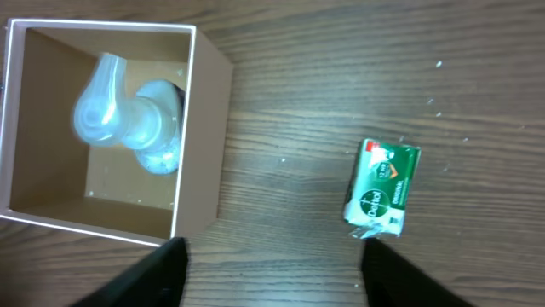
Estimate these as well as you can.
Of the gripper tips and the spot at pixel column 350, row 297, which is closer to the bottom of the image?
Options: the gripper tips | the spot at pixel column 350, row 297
the spot at pixel column 350, row 297
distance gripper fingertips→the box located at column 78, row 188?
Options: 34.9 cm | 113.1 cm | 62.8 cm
34.9 cm
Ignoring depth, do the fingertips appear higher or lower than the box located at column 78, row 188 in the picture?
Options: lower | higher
lower
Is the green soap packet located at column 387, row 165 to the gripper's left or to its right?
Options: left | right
right
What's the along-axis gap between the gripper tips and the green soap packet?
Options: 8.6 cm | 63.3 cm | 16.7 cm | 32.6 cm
16.7 cm
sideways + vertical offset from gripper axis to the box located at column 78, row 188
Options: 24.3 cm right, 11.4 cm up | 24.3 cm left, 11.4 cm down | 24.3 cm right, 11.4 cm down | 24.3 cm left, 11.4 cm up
24.3 cm left, 11.4 cm down
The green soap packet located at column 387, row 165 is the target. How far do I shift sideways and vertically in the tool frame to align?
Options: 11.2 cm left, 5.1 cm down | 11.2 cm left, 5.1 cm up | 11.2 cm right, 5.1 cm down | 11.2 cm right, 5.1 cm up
11.2 cm right, 5.1 cm down
